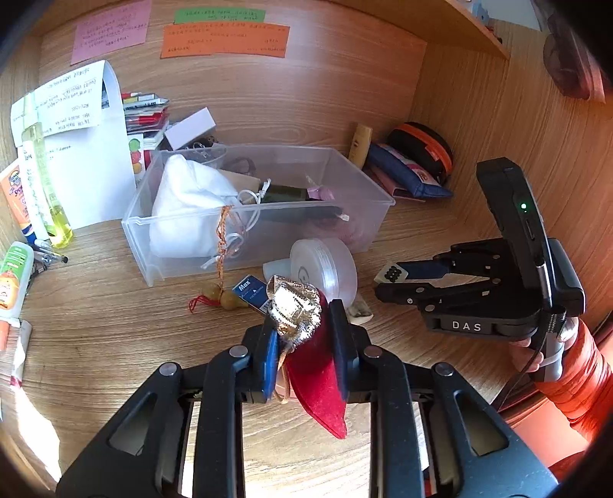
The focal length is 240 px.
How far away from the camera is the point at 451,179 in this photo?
404 millimetres

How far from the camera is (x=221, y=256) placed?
0.597 ft

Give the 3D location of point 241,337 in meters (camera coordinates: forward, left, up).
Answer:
(0.175, 0.053, -0.072)

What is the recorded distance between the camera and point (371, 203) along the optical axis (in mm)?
223

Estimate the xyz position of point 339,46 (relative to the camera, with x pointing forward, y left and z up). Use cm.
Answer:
(31.5, -6.1, 37.3)

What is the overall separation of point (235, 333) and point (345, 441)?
0.121 meters

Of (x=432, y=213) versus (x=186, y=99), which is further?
(x=432, y=213)

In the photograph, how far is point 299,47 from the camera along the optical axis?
0.975 feet

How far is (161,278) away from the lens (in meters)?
0.196

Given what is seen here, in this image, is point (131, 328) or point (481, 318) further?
point (131, 328)

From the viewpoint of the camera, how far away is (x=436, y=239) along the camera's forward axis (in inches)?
13.12

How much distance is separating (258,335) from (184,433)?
0.163 feet

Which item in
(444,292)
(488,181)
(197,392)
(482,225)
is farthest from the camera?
(482,225)

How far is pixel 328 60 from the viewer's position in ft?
1.085

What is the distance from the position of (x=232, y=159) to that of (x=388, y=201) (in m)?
0.210

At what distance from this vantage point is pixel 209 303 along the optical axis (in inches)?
7.24

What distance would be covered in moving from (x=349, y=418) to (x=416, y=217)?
1.105 ft
